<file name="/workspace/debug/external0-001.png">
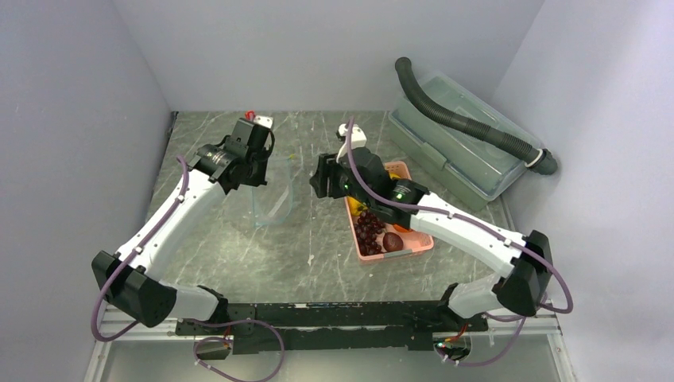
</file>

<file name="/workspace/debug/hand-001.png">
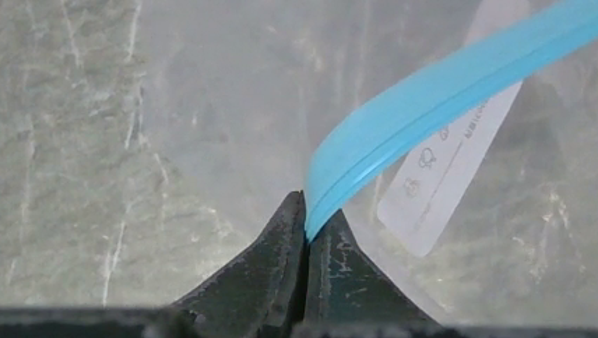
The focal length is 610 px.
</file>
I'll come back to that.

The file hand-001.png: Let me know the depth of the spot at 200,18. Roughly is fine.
364 mm.
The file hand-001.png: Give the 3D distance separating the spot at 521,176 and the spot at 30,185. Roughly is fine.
316 mm.
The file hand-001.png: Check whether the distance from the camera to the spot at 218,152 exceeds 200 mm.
Yes.
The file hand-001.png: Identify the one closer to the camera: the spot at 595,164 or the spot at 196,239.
The spot at 595,164.
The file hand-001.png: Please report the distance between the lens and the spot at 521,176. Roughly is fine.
349 mm.
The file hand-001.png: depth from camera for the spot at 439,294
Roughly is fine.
375 mm.
